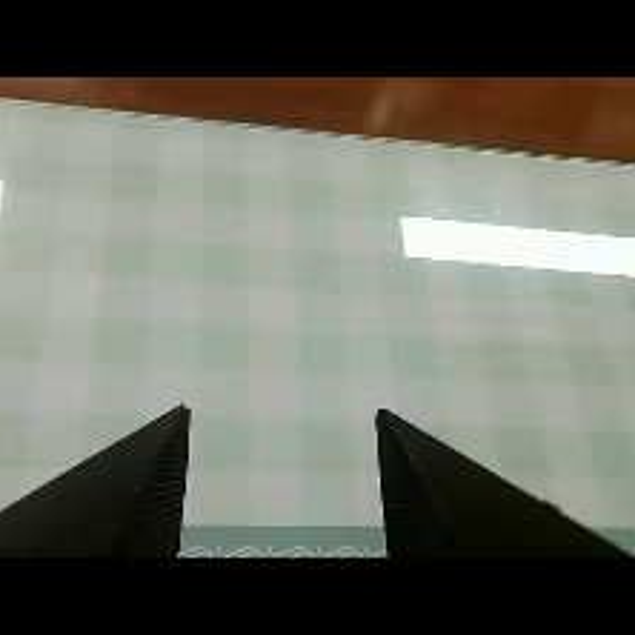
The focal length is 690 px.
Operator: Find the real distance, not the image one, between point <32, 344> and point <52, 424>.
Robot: Approximately 6.7 centimetres
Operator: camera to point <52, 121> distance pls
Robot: Approximately 61.5 centimetres
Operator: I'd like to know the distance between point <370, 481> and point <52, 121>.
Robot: Approximately 42.2 centimetres
